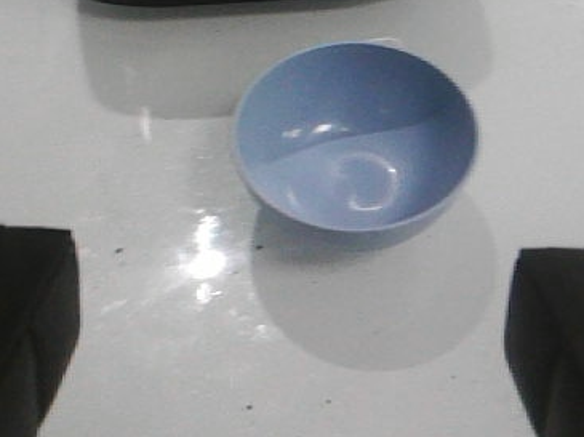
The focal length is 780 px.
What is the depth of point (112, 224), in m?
0.450
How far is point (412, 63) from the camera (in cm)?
46.3
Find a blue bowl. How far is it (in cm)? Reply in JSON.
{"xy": [354, 133], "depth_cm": 48.0}
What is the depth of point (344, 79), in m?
0.474
